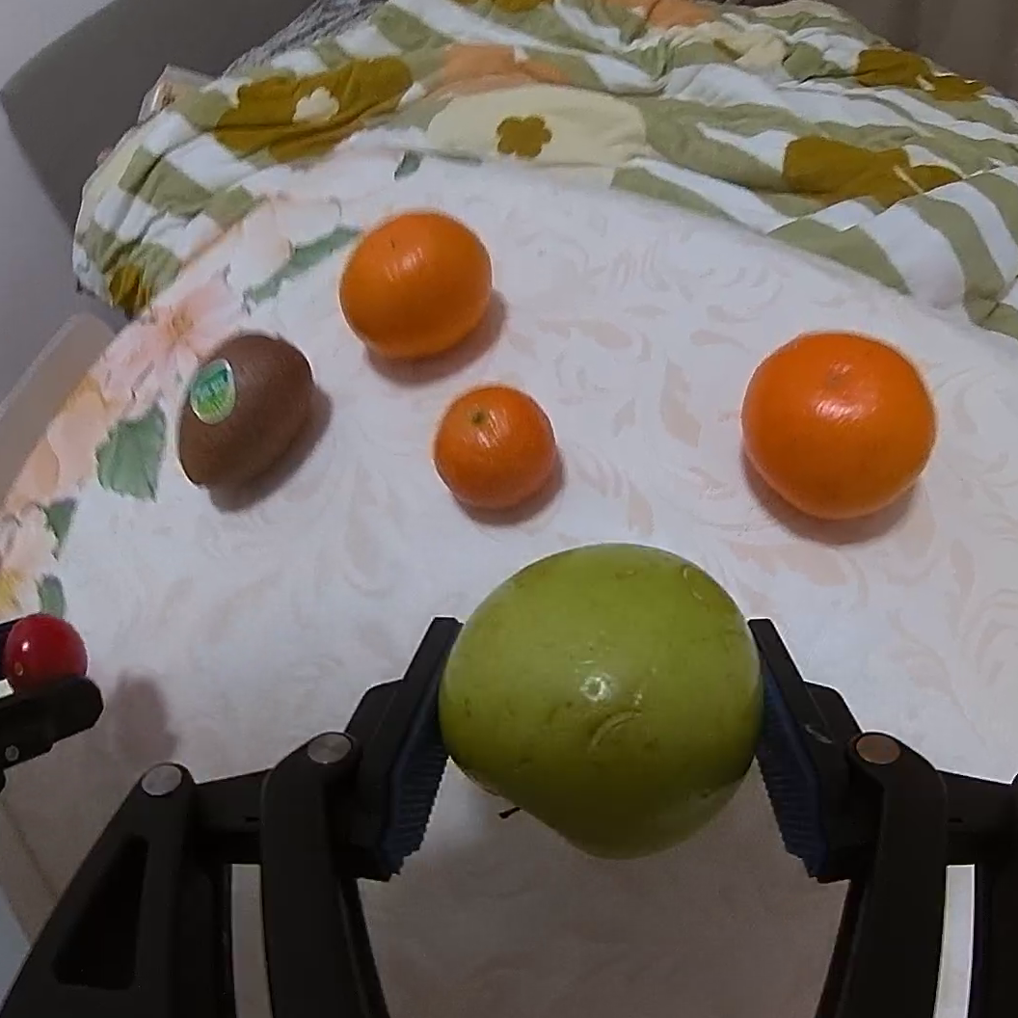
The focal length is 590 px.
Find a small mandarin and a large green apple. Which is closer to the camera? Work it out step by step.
Small mandarin: pixel (495, 446), depth ≈ 16.6 cm
Large green apple: pixel (601, 709), depth ≈ 7.5 cm
Depths: 7.5 < 16.6
Answer: large green apple
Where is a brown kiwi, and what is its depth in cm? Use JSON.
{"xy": [246, 425], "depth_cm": 17.7}
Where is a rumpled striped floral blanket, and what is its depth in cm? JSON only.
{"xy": [692, 107], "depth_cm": 63.6}
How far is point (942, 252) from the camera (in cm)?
41.2
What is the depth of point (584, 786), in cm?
7.4
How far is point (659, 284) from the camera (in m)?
0.23
